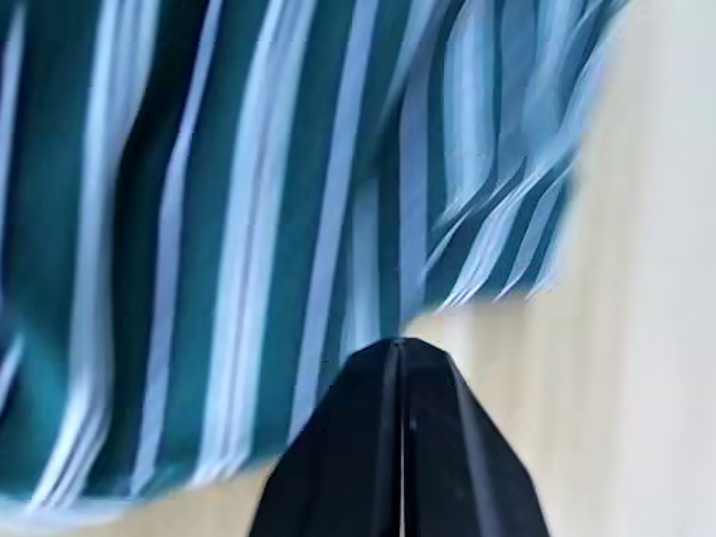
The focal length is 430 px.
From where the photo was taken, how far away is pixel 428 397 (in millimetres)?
68

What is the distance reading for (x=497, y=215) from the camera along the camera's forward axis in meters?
0.195

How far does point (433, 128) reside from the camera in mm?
171

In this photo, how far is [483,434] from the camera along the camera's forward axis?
0.063 m

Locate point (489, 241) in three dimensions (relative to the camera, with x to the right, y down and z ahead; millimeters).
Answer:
(58, -12, 193)

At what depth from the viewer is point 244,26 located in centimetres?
13.1

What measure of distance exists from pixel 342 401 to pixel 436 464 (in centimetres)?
1.7

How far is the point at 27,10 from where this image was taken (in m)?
0.115

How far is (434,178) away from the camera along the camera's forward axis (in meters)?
0.170

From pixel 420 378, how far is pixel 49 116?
0.388 ft

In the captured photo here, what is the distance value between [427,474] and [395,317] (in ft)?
0.344

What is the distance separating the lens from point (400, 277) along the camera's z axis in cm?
16.3

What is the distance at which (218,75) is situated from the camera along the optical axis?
0.129 meters

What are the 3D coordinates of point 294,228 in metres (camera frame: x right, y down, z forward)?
(-0.020, -0.012, 0.140)

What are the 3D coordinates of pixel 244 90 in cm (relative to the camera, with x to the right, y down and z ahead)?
(-3.3, -5.0, 13.2)
